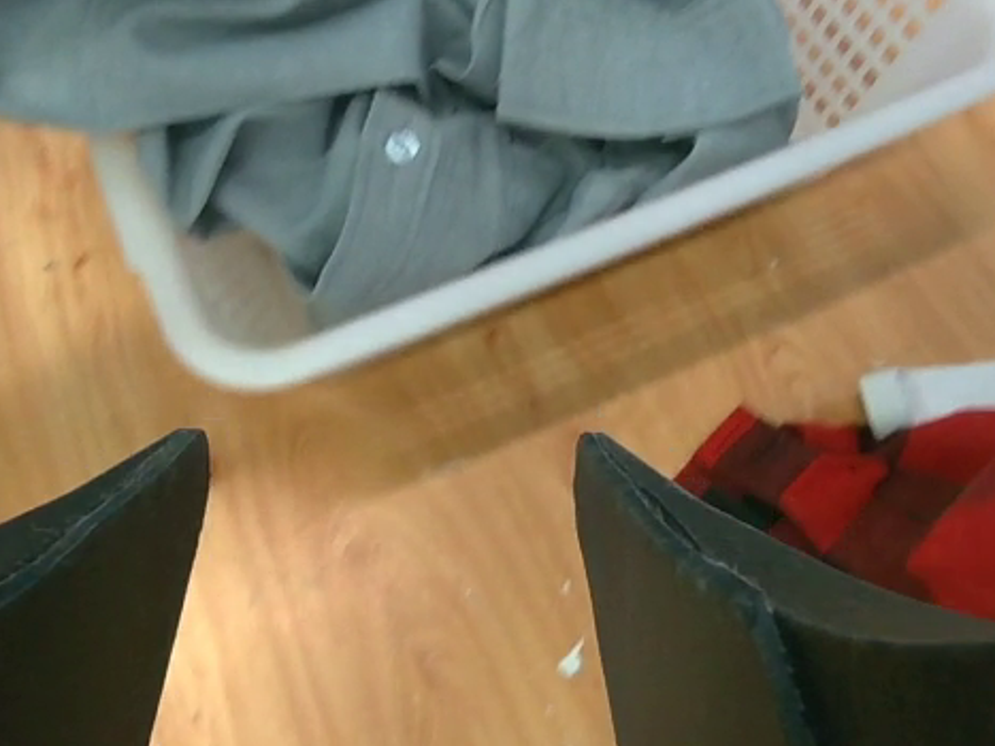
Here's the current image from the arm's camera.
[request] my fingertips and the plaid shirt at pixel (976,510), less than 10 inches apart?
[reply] Yes
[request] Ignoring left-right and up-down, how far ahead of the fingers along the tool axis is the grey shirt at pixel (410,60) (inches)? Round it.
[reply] 7
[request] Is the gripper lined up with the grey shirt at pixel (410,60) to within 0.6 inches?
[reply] No
